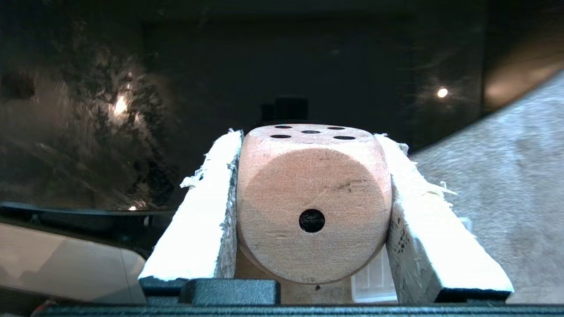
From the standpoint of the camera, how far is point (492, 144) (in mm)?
633

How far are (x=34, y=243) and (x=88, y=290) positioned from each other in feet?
0.321

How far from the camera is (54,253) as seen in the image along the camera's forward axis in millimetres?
397

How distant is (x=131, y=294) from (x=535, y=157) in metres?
0.844

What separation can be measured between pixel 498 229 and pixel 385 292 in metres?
0.300

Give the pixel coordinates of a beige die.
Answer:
(313, 198)

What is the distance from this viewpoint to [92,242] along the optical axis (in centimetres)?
39.6

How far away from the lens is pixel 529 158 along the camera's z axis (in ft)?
2.091

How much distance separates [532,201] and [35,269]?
3.143 ft

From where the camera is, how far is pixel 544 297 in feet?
2.229

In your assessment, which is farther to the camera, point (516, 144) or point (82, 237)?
point (516, 144)

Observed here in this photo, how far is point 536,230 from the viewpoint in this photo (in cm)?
65.9

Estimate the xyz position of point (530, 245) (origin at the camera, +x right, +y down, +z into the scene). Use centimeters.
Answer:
(58.5, 20.5, 66.4)

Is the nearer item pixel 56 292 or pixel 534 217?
pixel 56 292

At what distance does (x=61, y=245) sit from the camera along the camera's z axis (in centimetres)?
39.6

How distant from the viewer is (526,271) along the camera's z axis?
67.2 centimetres

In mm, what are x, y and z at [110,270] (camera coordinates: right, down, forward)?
(-243, 158, 400)
